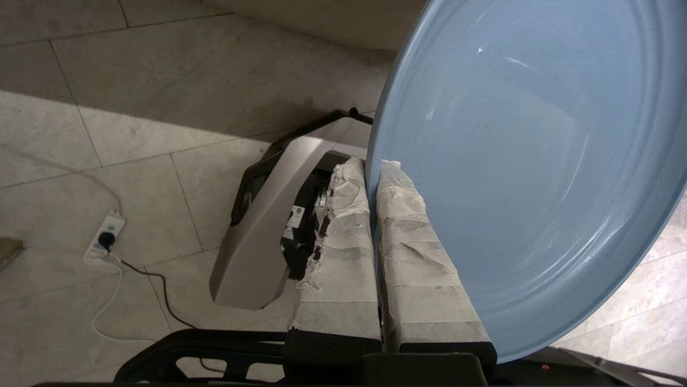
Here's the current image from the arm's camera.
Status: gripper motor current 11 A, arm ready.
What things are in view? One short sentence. There is a light blue dish, two tape-wrapped gripper fingers, a grey and black machine, a white power strip with cables, and a tiled floor.
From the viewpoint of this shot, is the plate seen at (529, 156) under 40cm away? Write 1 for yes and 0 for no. 1
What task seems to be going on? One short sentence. The robot seems to be gripping a blue dish by its rim, perhaps to pick it up or move it.
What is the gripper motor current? 11 A
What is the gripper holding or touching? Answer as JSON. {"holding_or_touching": "light blue round dish"}
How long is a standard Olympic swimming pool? 50 metres
